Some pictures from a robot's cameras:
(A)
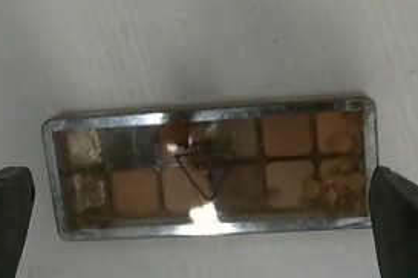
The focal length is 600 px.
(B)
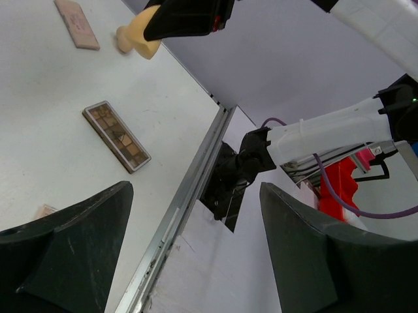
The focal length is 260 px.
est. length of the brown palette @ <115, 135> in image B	12.9 cm
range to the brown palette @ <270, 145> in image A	23.2 cm
